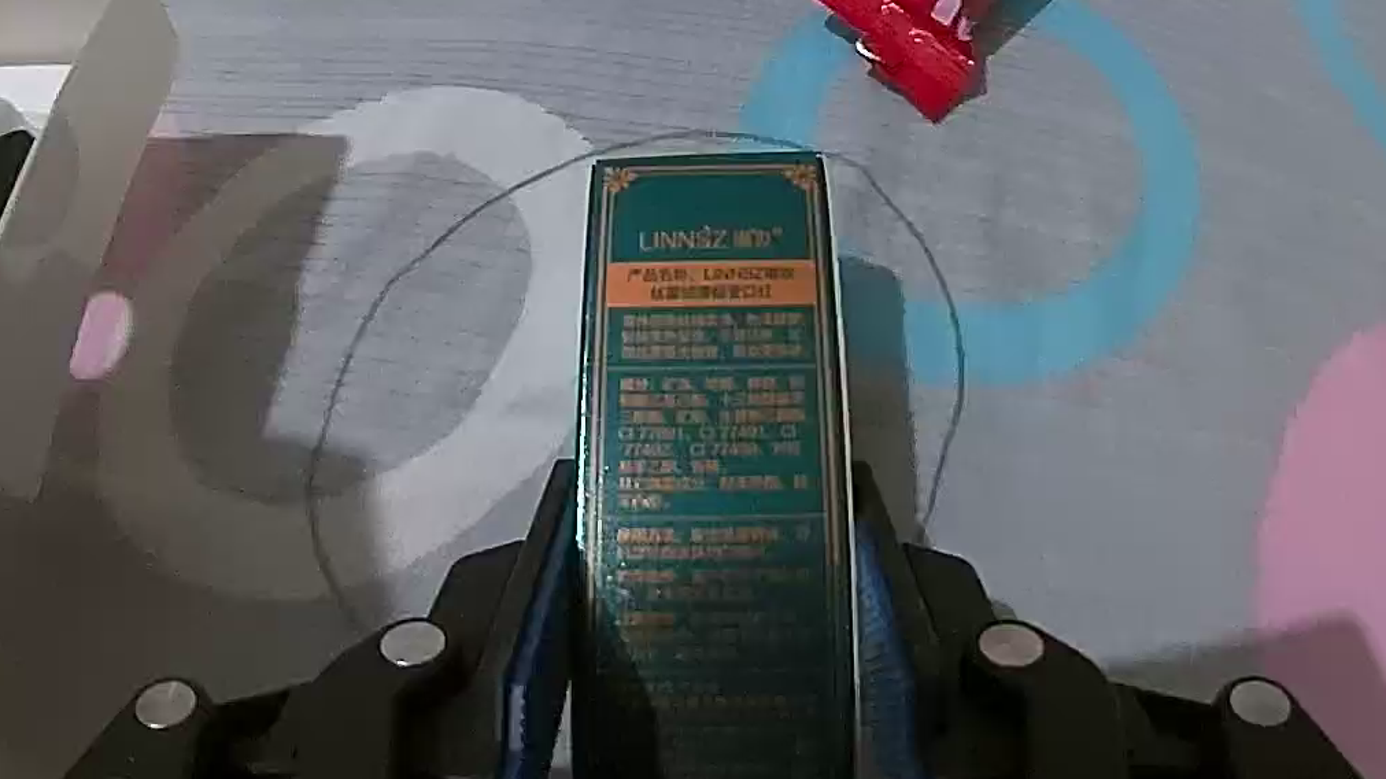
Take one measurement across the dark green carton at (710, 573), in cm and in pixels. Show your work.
Physical size: about 3.2 cm
Edges: (587, 573), (850, 573)
Size in pixels = 850 - 587 = 263 px
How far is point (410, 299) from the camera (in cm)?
15.0
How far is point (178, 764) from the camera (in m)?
0.05
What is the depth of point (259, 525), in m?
0.13
